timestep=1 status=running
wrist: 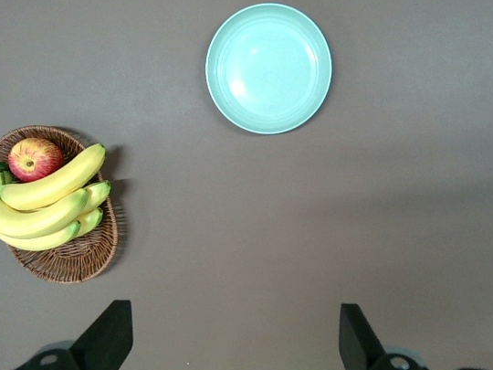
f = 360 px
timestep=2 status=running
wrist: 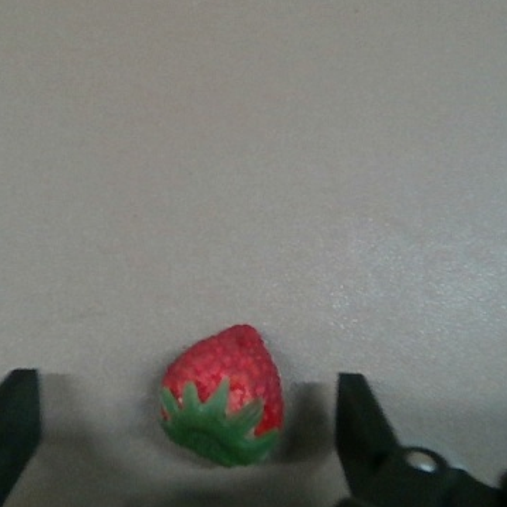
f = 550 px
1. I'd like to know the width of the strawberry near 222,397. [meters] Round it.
0.03 meters, roughly.
